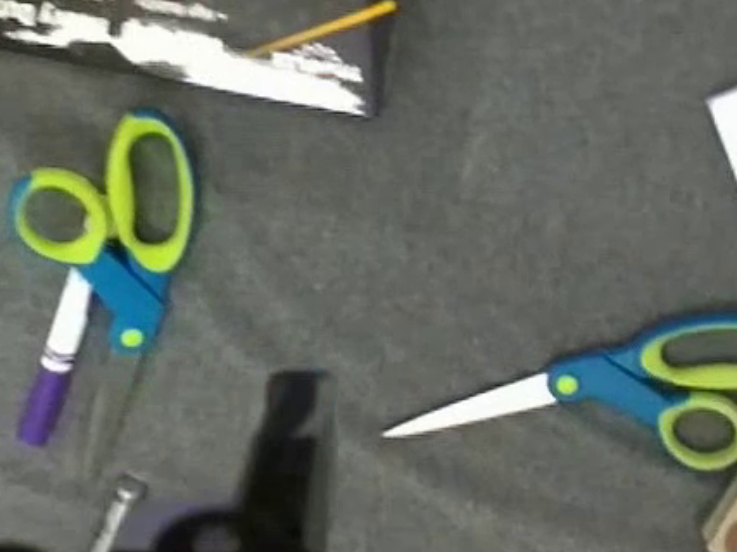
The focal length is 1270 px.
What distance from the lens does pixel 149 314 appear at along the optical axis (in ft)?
2.023

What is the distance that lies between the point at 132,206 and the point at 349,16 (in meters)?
0.149

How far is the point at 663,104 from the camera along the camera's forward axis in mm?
569

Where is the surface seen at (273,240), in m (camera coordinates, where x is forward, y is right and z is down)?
(0.610, -0.045, -0.017)

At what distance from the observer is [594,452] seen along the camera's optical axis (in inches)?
25.08

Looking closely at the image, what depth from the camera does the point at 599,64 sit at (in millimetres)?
566

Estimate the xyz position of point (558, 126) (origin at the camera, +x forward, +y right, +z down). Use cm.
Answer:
(57.8, 8.8, -6.9)

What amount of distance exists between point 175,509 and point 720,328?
296 mm

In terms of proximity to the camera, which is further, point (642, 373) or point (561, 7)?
point (642, 373)

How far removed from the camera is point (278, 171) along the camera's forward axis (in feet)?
1.959

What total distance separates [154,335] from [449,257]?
0.152 m

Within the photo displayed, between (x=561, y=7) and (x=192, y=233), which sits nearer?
(x=561, y=7)

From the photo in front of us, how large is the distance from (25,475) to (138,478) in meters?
0.059

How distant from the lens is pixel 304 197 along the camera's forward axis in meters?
0.601

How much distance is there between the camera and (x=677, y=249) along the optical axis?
1.946 feet

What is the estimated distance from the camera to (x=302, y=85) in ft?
1.713

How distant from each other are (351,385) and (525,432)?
0.091 metres

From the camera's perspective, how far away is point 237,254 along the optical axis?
0.614m

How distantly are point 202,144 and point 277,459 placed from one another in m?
0.474

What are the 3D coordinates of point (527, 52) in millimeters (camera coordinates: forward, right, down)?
(567, 72, -101)
